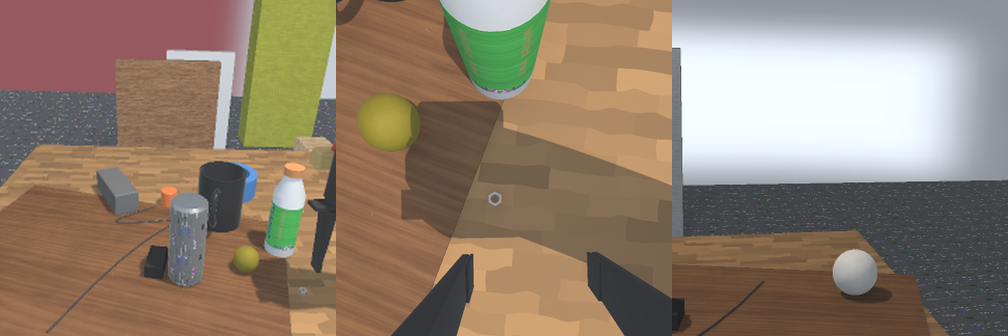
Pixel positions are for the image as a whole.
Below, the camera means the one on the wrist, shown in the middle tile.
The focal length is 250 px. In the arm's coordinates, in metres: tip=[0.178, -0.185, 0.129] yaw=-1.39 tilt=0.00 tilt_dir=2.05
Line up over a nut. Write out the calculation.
Nut: at (492, 202)
Going straight down, the gripper lands at: (522, 234)
Offset right in the picture ≈ -0.022 m
Offset up in the picture ≈ 0.025 m
Picture right, in the arm's axes = (cos(yaw), sin(yaw)) = (cos(-1.39), sin(-1.39)) = (0.180, -0.984)
Picture up, in the arm's axes = (-sin(yaw), cos(yaw)) = (0.984, 0.180)
Move = offset right · picture right + offset up · picture up = -0.022 · (0.180, -0.984) + 0.025 · (0.984, 0.180) = (0.021, 0.026) m
Target = tip + move = (0.178, -0.185) + (0.021, 0.026) = (0.199, -0.159) m
Length of the move = √(0.021² + 0.026²) = 0.033 m
Lined up to begin with (within 0.02 m)? 0.033 ≥ 0.02, so no
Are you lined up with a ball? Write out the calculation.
Ball: at (388, 121)
Going straight down, the gripper lands at: (522, 234)
Offset right in the picture ≈ -0.082 m
Offset up in the picture ≈ 0.081 m
Picture right, in the arm's axes = (cos(yaw), sin(yaw)) = (cos(-1.39), sin(-1.39)) = (0.180, -0.984)
Picture up, in the arm's axes = (-sin(yaw), cos(yaw)) = (0.984, 0.180)
Move = offset right · picture right + offset up · picture up = -0.082 · (0.180, -0.984) + 0.081 · (0.984, 0.180) = (0.065, 0.095) m
Target = tip + move = (0.178, -0.185) + (0.065, 0.095) = (0.243, -0.090) m
Length of the move = √(0.065² + 0.095²) = 0.115 m
Lined up (within 0.02 m)? 0.115 ≥ 0.02, so no
